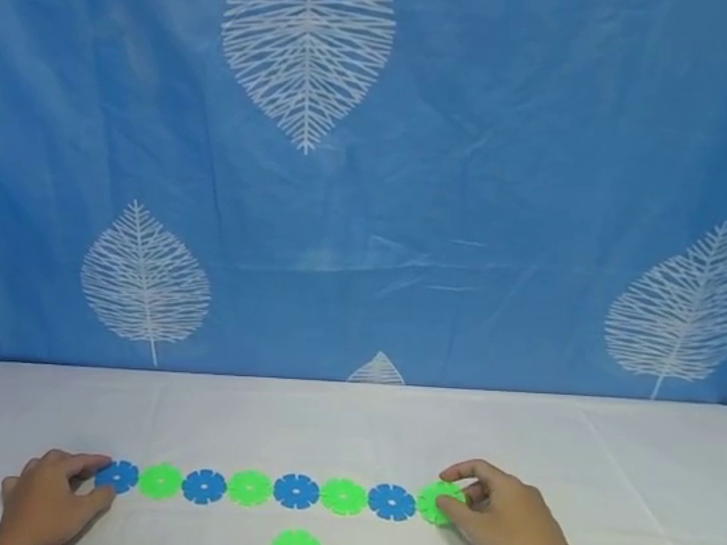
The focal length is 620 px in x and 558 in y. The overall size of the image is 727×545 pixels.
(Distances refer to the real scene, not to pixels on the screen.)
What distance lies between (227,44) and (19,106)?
24.0cm

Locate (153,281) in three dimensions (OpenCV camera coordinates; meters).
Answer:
(-0.257, 0.014, 0.742)

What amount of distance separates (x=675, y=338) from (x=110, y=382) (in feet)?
2.23

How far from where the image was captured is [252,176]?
677mm

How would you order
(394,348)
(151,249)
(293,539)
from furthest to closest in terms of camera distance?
(394,348)
(151,249)
(293,539)

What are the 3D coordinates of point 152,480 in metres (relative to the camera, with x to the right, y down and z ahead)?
(-0.226, 0.254, 0.649)

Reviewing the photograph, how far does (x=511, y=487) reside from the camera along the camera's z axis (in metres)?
0.62

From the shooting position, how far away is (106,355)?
0.80m

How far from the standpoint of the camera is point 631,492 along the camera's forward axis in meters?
0.72

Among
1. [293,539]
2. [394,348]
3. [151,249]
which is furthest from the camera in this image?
[394,348]

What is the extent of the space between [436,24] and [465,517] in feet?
1.70

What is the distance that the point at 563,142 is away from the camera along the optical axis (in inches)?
27.19

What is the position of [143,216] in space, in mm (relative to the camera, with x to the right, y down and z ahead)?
(-253, -74, 692)

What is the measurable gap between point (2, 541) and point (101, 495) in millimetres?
119

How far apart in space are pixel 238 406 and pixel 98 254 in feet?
0.92

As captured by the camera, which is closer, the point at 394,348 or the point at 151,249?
the point at 151,249

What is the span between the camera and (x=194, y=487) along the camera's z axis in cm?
65.0

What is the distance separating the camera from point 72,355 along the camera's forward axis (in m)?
0.80

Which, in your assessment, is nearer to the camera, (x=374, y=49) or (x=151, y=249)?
(x=374, y=49)

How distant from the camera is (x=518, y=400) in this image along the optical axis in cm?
87.5

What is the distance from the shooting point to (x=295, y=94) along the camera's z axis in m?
0.64

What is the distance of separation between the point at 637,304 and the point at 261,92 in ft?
1.62
